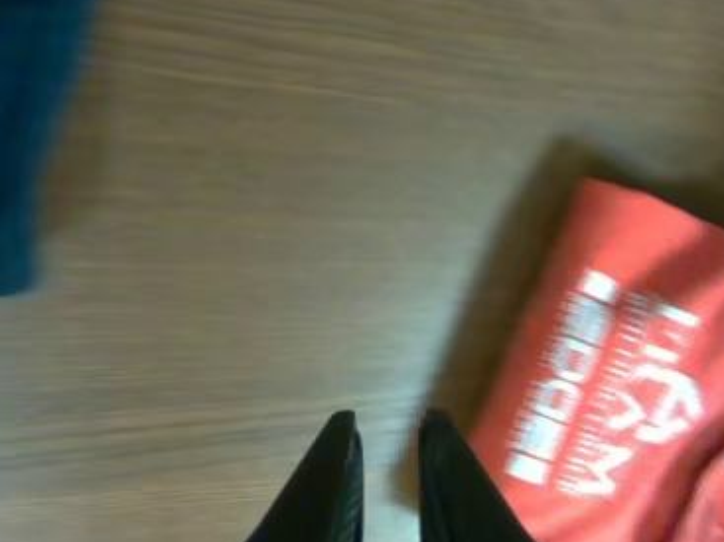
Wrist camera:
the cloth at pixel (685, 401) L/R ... right
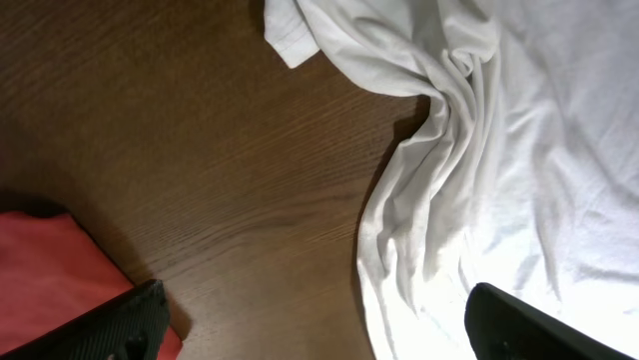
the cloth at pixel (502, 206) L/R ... right
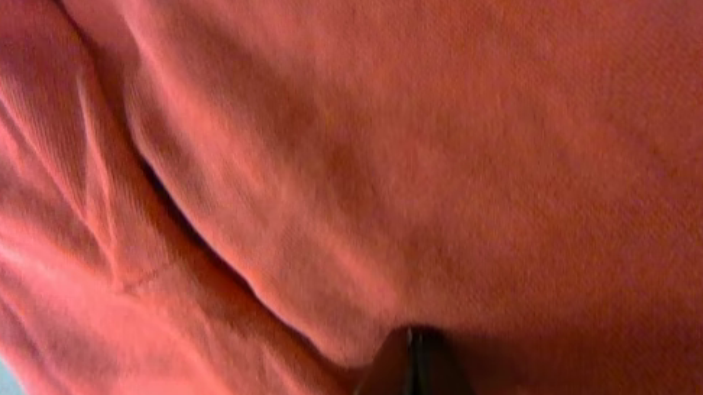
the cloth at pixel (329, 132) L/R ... left
